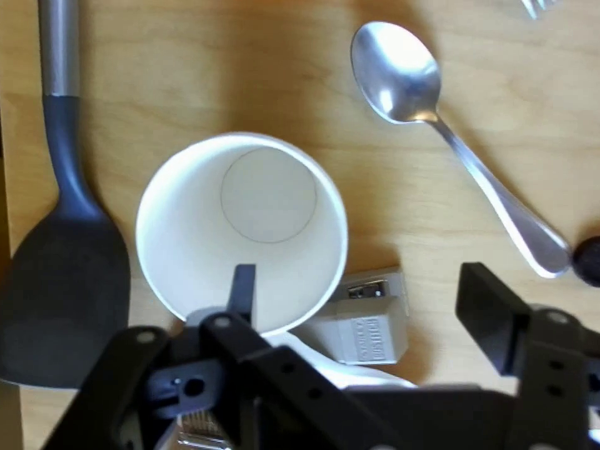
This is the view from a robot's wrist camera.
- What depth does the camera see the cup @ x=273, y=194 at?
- 0.290 m.
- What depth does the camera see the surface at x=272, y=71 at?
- 0.275 m.
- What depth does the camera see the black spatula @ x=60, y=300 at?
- 0.287 m.
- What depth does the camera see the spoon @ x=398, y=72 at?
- 0.259 m.
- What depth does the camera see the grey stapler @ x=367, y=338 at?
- 0.250 m.
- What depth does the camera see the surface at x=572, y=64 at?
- 0.267 m.
